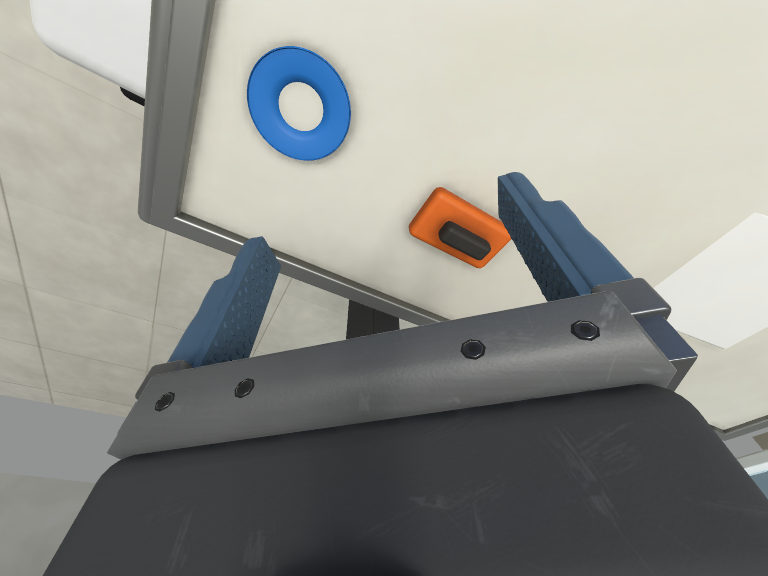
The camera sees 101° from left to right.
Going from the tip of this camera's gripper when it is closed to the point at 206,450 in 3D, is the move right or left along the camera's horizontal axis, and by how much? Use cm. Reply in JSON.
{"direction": "left", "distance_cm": 3.2}

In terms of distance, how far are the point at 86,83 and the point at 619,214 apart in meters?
1.316

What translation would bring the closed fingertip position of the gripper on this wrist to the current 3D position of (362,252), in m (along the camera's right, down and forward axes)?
(-0.019, -0.006, 0.165)

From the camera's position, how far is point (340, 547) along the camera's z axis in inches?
1.75

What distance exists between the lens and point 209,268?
1350 mm

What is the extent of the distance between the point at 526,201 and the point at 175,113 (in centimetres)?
24.2

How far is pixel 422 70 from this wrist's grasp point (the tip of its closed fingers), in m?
0.137

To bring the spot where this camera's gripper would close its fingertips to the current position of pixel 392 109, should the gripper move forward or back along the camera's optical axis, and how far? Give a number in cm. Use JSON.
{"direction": "forward", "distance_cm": 7.9}

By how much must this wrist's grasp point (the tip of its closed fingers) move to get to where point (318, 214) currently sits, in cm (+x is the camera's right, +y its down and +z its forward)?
(-5.7, -3.7, 13.5)

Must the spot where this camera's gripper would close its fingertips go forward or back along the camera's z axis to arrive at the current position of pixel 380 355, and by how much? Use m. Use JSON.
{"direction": "back", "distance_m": 0.084}

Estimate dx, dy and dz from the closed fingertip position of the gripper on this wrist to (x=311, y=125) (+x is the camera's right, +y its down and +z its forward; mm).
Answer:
(-52, -91, 85)

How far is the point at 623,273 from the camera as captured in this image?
0.082m

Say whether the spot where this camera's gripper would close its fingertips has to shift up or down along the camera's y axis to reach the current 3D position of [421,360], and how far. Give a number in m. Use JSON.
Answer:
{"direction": "down", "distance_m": 0.045}

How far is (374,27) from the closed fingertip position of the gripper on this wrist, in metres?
0.142

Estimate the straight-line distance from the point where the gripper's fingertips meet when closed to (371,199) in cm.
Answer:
13.6

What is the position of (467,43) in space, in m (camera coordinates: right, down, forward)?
(0.054, -0.159, 0.206)

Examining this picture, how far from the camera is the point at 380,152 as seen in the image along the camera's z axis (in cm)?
25.1

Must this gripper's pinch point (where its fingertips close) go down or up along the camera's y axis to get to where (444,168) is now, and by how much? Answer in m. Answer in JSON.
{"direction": "up", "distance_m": 0.069}

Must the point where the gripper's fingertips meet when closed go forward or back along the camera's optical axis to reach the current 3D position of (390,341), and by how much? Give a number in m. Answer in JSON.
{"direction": "back", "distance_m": 0.082}

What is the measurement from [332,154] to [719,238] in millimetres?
385
